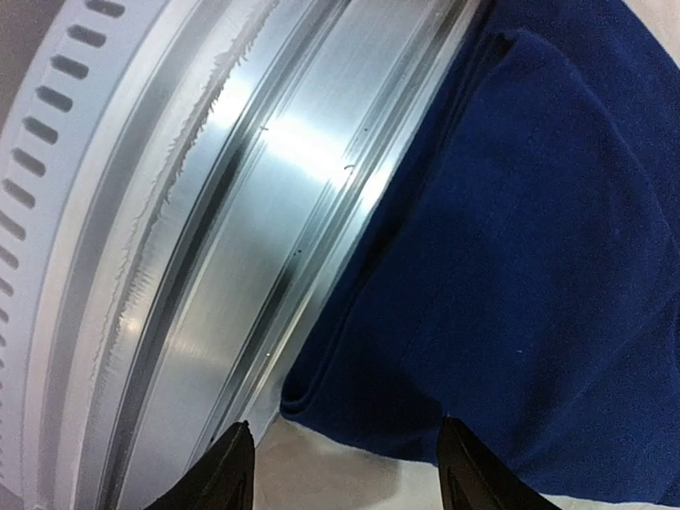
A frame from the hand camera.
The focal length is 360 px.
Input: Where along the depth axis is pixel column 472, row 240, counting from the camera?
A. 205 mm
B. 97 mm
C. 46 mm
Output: B
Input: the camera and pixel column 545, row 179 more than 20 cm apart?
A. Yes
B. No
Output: B
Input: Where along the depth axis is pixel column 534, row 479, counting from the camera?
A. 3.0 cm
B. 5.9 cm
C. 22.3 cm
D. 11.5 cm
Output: D
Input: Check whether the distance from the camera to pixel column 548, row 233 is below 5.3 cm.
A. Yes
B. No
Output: B
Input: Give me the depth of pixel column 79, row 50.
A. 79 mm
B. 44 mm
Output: A
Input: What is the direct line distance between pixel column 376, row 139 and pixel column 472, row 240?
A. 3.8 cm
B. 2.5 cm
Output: A
